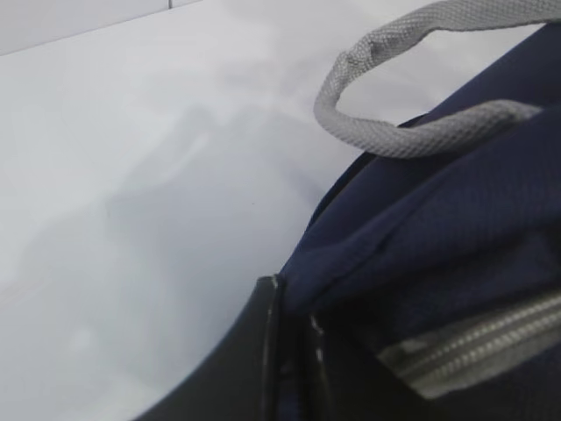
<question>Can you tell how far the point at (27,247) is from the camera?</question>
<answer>26.2 cm.</answer>
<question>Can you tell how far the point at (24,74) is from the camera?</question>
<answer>34.8 cm.</answer>
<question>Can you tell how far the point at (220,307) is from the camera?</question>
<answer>25.8 cm.</answer>
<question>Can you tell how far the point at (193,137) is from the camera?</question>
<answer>33.5 cm.</answer>
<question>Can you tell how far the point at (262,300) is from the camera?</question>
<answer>10.2 cm.</answer>
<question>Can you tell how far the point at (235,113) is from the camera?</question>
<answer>35.9 cm.</answer>
